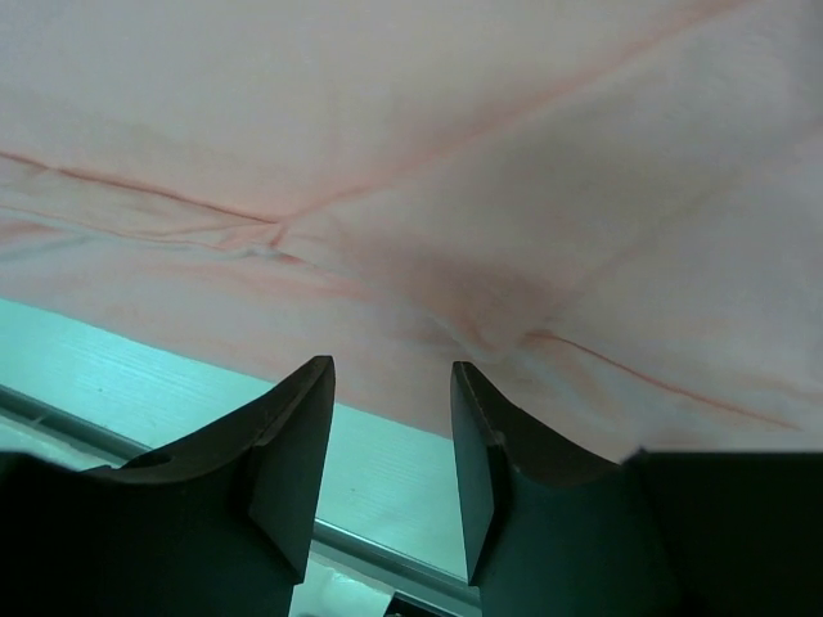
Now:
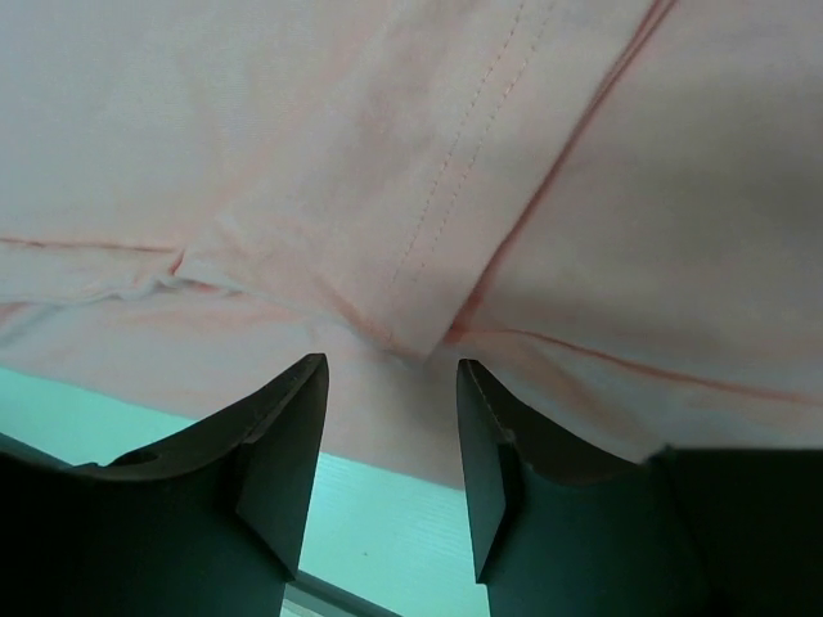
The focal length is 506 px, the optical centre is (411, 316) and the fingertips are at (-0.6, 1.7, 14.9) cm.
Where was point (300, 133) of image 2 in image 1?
[435, 157]
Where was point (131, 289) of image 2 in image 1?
[216, 249]
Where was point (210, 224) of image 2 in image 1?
[321, 211]
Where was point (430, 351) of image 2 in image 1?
[508, 351]
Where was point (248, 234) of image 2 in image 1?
[361, 229]
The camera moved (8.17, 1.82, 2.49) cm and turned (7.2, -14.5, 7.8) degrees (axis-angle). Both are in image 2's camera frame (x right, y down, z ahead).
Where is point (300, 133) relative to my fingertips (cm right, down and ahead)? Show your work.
In image 1: (435, 157)
Lens distortion: small
Without the rotation = (435, 157) rotated by (-7.2, 14.5, -7.8) degrees = (546, 209)
Shift in x = 546 - 300 = 246 px
Pixels from centre = 546 - 411 = 135 px
Depth = (focal length × move right - pixels from centre × move ahead) / shift = (506 × 8.17 - 135 × 2.49) / 246 = (4134.02 - 336.15) / 246 = 3797.87 / 246 = 15.4 cm
Right of the camera = (x - centre x) × depth / focal length = (300 - 411) × 15.4 / 506 = -3.4 cm
Down from the camera = (y - centre y) × depth / focal length = (133 - 316) × 15.4 / 506 = -5.6 cm
From the fingertips = (right, down, depth) - fingertips = (-3.4, -5.6, 15.4) - (-0.6, 1.7, 14.9) = (-2.8, -7.3, 0.5) cm
Between the fingers? no
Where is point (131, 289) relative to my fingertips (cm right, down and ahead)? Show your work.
In image 1: (216, 249)
Lens distortion: small
Without the rotation = (216, 249) rotated by (-7.2, 14.5, -7.8) degrees = (351, 332)
Shift in x = 351 - 131 = 220 px
Pixels from centre = 351 - 411 = -60 px
Depth = (focal length × move right - pixels from centre × move ahead) / shift = (506 × 8.17 - (-60) × 2.49) / 220 = (4134.02 - (-149.4)) / 220 = 4283.42 / 220 = 19.5 cm
Right of the camera = (x - centre x) × depth / focal length = (131 - 411) × 19.5 / 506 = -10.8 cm
Down from the camera = (y - centre y) × depth / focal length = (289 - 316) × 19.5 / 506 = -1.0 cm
From the fingertips = (right, down, depth) - fingertips = (-10.8, -1.0, 19.5) - (-0.6, 1.7, 14.9) = (-10.2, -2.7, 4.6) cm
Between the fingers? no
